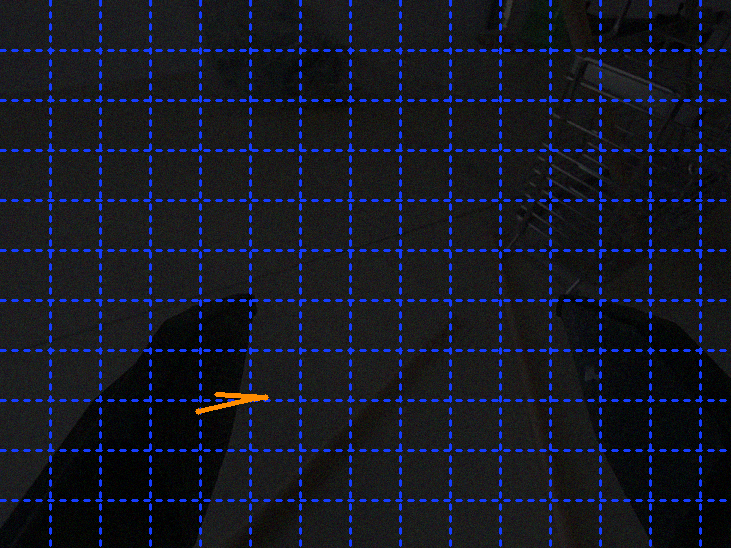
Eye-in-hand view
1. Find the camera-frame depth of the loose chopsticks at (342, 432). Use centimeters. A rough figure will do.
23
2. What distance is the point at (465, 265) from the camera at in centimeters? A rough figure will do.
34
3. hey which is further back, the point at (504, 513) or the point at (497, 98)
point at (497, 98)
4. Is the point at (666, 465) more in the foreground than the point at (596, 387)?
yes
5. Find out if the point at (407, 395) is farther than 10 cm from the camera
yes
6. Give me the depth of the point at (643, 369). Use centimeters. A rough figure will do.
7
